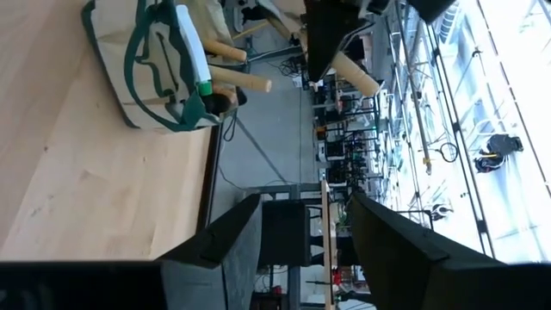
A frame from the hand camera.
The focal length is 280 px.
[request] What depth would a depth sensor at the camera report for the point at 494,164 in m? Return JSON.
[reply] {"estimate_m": 3.57}
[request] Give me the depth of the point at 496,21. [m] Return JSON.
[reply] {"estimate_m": 3.65}
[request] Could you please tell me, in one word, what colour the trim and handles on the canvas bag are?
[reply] Green
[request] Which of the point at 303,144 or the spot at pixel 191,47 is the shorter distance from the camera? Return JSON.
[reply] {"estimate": "spot at pixel 191,47"}
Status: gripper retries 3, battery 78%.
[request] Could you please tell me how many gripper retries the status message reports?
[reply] The status message reports 3 gripper retries.
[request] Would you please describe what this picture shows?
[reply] A sideways view from a gripper camera shows a canvas bag holding wooden-handled tools on a wooden surface, with a busy, brightly lit workshop or lab in the background.
